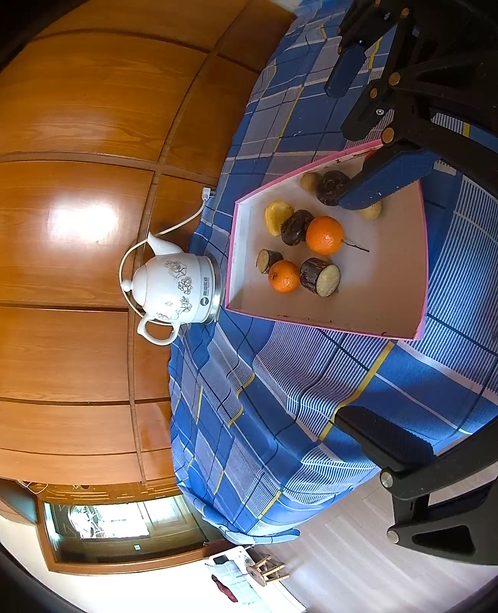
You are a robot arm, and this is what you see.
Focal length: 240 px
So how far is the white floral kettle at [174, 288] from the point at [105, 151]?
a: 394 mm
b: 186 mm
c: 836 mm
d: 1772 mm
a
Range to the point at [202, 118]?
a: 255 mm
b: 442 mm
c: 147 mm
b
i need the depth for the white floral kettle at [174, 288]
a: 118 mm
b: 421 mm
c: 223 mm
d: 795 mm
b
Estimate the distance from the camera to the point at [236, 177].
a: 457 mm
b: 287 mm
a
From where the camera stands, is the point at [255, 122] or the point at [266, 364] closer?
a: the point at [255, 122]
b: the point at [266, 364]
b
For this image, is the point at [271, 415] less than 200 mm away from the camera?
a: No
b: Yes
a
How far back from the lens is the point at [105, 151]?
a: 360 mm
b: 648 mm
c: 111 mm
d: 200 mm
a
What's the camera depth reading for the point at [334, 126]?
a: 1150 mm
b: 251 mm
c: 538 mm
b
